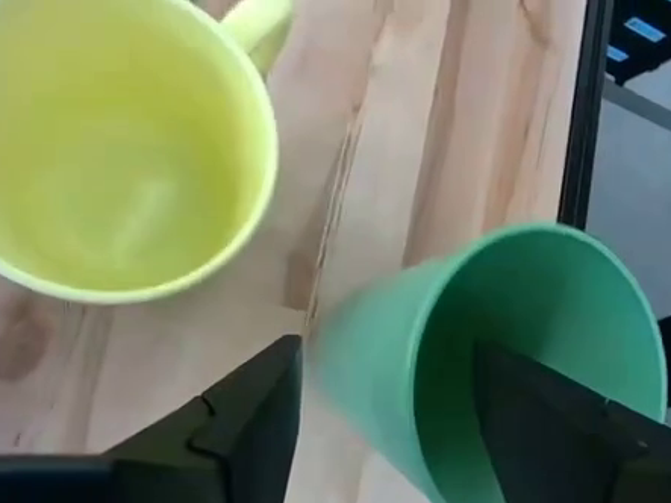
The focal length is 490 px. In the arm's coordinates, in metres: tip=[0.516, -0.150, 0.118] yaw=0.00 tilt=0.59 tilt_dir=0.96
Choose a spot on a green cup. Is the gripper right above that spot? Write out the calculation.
Green cup: pixel (370, 359)
Spot straight below the gripper: (272, 347)
Error right in the picture ~ 0.009 m
Error up in the picture ~ -0.002 m
Picture right, in the arm's axes = (cos(yaw), sin(yaw)) = (cos(0.00), sin(0.00)) = (1.000, 0.000)
Picture up, in the arm's axes = (-sin(yaw), cos(yaw)) = (0.000, 1.000)
Move = error right * picture right + error up * picture up = 0.009 * (1.000, 0.000) + (-0.002) * (0.000, 1.000) = (0.009, -0.002) m
Target = tip + move = (0.516, -0.150) + (0.009, -0.002) = (0.525, -0.152) m
Length of the move = sqrt(0.009**2 + (-0.002)**2) = 0.009 m
Lined up (within 0.02 m)? 0.009 < 0.02, so yes
